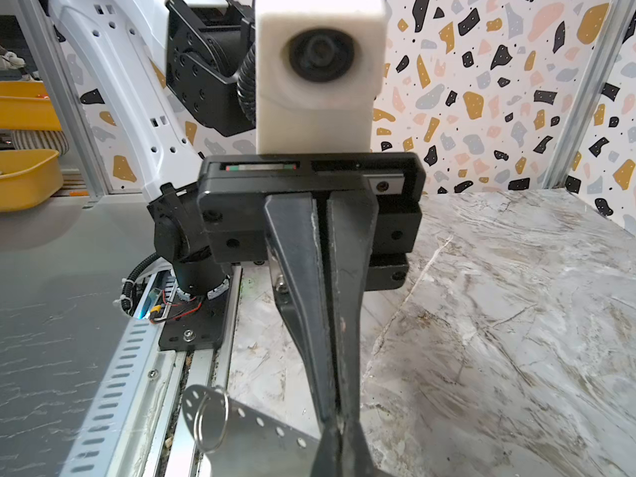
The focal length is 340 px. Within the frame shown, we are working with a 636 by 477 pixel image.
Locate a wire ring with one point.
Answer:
[211,416]

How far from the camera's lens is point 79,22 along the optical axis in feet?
1.097

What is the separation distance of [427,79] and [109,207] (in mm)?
660

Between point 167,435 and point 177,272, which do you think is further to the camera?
point 177,272

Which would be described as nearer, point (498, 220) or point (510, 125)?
point (498, 220)

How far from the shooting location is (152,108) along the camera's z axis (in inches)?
14.34

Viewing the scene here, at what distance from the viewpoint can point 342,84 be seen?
0.108 metres

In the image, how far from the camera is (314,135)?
0.150 metres

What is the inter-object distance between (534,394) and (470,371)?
0.217ft

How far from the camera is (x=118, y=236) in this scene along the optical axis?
1.928 feet

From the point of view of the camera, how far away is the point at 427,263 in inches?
20.71

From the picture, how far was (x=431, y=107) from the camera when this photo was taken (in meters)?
0.699

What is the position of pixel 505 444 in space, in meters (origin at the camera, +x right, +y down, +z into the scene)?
(0.180, 0.183, 0.303)

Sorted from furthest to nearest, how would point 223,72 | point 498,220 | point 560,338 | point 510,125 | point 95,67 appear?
point 510,125, point 498,220, point 560,338, point 95,67, point 223,72

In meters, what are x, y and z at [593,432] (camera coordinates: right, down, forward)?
(0.274, 0.179, 0.308)

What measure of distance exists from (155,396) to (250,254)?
266mm

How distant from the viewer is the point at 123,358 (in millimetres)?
393

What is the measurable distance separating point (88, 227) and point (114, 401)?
363 millimetres
